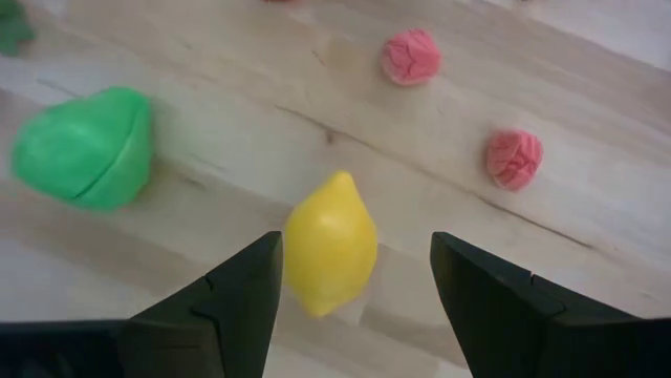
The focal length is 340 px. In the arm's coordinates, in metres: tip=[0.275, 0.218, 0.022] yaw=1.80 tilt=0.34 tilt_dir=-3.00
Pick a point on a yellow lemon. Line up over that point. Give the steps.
Yellow lemon: at (329, 244)
Where the gripper would land: (357, 231)
Offset right in the picture ≈ -0.012 m
Offset up in the picture ≈ -0.004 m
Picture right, in the arm's axes = (cos(yaw), sin(yaw)) = (cos(1.80), sin(1.80)) = (-0.227, 0.974)
Picture up, in the arm's axes = (-sin(yaw), cos(yaw)) = (-0.974, -0.227)
Move = offset right × picture right + offset up × picture up = -0.012 × (-0.227, 0.974) + (-0.004) × (-0.974, -0.227) = (0.007, -0.011) m
Target = tip + move = (0.275, 0.218) + (0.007, -0.011) = (0.282, 0.207) m
Length of the move = √(0.007² + (-0.011)²) = 0.013 m
Lined up before the move (within 0.02 m)? 0.013 < 0.02, so yes
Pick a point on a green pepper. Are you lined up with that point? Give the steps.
Green pepper: at (81, 142)
Where the gripper would land: (357, 231)
Offset right in the picture ≈ -0.116 m
Offset up in the picture ≈ 0.037 m
Picture right, in the arm's axes = (cos(yaw), sin(yaw)) = (cos(1.80), sin(1.80)) = (-0.227, 0.974)
Picture up, in the arm's axes = (-sin(yaw), cos(yaw)) = (-0.974, -0.227)
Move = offset right × picture right + offset up × picture up = -0.116 × (-0.227, 0.974) + 0.037 × (-0.974, -0.227) = (-0.010, -0.121) m
Target = tip + move = (0.275, 0.218) + (-0.010, -0.121) = (0.265, 0.097) m
Length of the move = √((-0.010)² + (-0.121)²) = 0.121 m
Lined up (within 0.02 m)? 0.121 ≥ 0.02, so no
